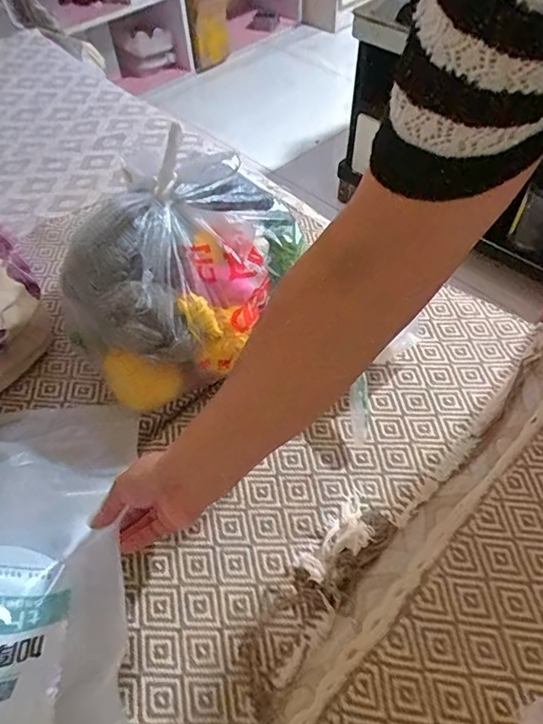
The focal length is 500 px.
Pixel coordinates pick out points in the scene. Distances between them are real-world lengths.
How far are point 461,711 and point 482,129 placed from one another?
1.313ft

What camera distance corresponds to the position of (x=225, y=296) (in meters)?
0.50

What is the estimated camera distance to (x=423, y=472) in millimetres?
485

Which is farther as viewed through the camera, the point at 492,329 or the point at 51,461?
the point at 492,329

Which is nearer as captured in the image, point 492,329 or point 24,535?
point 24,535

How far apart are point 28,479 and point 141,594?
149 millimetres

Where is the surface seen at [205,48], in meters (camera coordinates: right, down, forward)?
(-0.246, -1.168, 1.860)

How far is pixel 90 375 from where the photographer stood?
561 millimetres

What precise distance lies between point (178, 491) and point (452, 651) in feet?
0.84

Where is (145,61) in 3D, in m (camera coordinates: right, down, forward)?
(-0.451, -1.076, 1.790)

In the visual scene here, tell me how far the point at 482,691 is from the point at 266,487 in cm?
23.6

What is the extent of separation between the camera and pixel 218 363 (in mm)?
497

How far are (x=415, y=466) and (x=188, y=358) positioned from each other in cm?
24.6

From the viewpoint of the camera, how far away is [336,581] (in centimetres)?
42.5

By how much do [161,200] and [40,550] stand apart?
0.34 meters

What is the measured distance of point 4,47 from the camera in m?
1.11

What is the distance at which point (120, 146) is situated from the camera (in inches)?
33.87

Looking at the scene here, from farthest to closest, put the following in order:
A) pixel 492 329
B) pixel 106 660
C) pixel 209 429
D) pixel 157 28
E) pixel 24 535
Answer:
pixel 157 28
pixel 492 329
pixel 24 535
pixel 106 660
pixel 209 429

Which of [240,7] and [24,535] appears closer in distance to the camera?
[24,535]

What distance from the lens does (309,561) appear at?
436mm

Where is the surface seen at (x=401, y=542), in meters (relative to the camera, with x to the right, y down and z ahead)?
(0.118, 0.164, 0.454)

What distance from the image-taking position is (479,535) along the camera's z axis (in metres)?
0.45

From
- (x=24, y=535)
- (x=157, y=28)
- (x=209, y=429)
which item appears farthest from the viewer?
(x=157, y=28)
